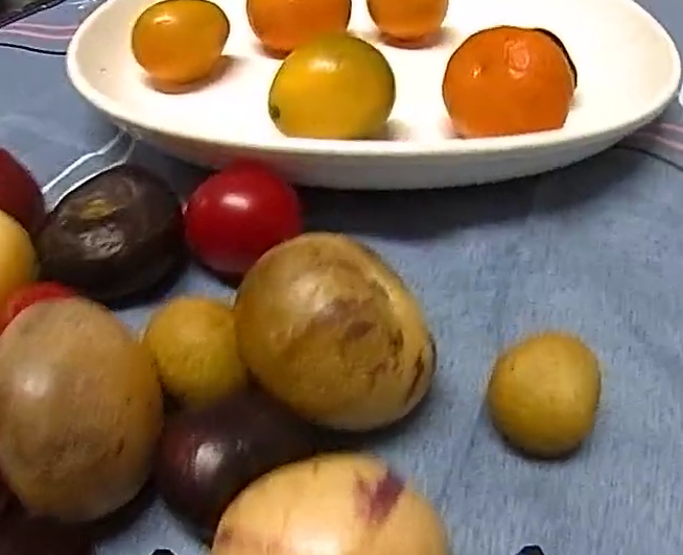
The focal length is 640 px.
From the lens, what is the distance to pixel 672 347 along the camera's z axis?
0.155m

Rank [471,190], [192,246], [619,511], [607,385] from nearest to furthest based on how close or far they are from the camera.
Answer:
[619,511]
[607,385]
[192,246]
[471,190]

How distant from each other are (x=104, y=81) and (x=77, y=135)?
2.7cm

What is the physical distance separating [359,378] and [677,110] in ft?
0.721

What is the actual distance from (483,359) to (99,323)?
0.090 meters

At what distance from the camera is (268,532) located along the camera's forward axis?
0.305ft

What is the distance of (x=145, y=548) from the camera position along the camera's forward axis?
12.0 cm

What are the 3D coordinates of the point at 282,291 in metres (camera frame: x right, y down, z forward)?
(-0.011, 0.003, 0.124)

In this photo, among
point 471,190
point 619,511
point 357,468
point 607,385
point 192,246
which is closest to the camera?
point 357,468

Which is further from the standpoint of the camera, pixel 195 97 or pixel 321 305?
pixel 195 97

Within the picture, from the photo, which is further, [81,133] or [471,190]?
[81,133]

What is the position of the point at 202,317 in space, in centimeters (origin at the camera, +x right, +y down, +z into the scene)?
(-3.0, 0.8, 13.8)

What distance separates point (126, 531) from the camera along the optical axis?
123 millimetres

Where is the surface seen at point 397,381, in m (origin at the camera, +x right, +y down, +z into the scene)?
(0.011, 0.020, 0.125)

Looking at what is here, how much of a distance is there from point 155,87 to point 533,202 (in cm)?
16.1

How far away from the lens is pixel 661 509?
121 mm

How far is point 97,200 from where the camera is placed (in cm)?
17.6

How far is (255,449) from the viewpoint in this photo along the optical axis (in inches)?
4.54

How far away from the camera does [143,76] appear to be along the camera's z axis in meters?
0.262

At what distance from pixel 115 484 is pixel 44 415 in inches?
0.79

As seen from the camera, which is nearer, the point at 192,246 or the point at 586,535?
the point at 586,535

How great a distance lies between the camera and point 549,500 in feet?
0.411

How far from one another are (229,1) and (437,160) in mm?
215
